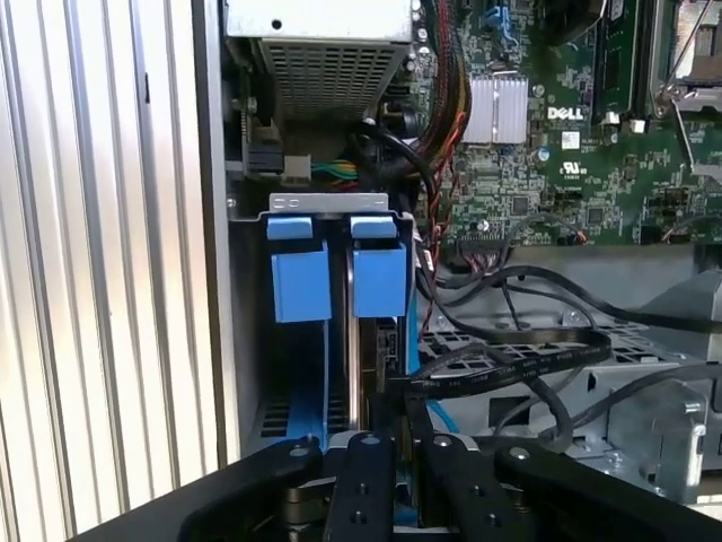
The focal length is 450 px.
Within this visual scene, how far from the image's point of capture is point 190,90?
0.972 ft

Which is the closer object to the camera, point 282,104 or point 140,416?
point 282,104

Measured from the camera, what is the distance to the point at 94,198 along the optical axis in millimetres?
296

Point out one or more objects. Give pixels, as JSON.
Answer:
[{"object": "black wire", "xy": [507, 374]}]

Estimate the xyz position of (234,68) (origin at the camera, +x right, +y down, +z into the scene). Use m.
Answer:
(-0.046, -0.076, 0.162)

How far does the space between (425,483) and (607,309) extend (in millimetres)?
277

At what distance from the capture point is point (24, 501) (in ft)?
1.031

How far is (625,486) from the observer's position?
0.083m

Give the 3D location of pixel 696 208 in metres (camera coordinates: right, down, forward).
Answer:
(0.251, -0.051, 0.330)

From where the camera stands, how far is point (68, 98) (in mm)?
287

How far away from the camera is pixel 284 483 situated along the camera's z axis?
0.093 m

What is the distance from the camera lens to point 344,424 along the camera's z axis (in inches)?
8.18

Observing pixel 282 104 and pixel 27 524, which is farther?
pixel 27 524

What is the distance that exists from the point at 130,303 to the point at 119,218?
0.058 m

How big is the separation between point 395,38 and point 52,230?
0.266 m

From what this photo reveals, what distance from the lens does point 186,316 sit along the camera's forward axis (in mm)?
314

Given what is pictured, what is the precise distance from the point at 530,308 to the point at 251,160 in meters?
0.248

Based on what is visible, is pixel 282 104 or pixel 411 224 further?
pixel 282 104
